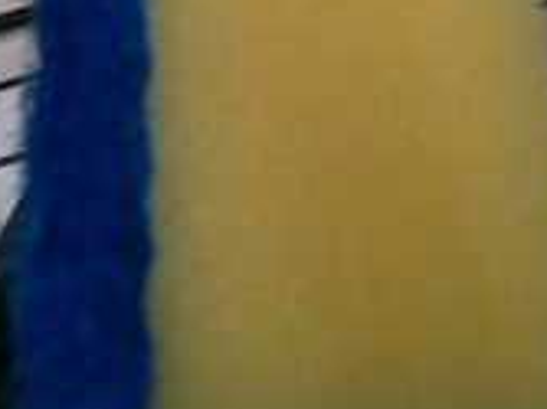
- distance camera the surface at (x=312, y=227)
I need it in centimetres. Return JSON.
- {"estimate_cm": 6.5}
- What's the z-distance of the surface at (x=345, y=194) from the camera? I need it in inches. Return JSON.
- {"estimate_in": 2.6}
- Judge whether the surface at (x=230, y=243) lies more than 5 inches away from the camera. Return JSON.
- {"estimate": false}
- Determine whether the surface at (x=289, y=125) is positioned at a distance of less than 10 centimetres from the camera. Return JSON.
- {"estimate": true}
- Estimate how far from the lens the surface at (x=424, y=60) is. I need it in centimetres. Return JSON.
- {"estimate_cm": 6.9}
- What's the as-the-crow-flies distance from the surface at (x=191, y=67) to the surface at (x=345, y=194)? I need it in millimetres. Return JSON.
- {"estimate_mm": 19}
